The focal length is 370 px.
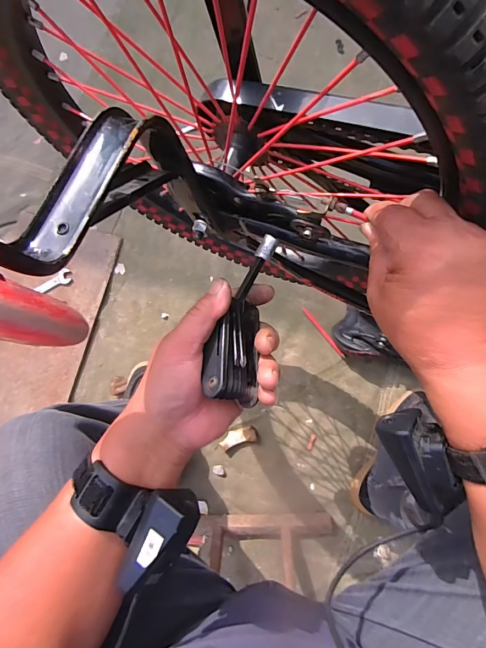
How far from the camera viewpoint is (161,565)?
24.8 cm

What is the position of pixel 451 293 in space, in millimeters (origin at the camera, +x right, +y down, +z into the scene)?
(125, -18, 219)

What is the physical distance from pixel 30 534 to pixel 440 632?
14.06 inches

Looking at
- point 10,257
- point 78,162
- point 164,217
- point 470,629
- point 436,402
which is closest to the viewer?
point 10,257

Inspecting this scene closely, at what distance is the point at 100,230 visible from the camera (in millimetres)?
853

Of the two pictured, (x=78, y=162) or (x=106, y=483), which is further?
(x=106, y=483)

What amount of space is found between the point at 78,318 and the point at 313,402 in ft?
2.233

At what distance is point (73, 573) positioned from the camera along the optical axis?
250mm

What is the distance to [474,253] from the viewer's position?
217mm

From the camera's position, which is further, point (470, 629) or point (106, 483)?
point (470, 629)

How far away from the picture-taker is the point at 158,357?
0.872ft

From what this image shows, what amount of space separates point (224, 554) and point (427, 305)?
0.731m

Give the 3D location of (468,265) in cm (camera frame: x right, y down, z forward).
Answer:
(13.4, -3.4, 21.7)

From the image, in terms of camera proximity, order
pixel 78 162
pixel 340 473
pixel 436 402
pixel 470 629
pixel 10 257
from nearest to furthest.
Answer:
pixel 10 257 → pixel 78 162 → pixel 436 402 → pixel 470 629 → pixel 340 473

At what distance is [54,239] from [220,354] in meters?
0.128

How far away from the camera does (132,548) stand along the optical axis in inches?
9.86

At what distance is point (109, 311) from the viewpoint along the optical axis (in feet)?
2.767

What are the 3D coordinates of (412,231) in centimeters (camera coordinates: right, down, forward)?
(10.6, -5.8, 22.9)

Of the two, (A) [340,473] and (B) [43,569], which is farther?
(A) [340,473]

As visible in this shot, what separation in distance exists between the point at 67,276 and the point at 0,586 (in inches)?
27.53

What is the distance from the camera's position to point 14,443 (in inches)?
13.02

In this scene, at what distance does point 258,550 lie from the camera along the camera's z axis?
76.7cm

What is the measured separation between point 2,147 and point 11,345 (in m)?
0.444
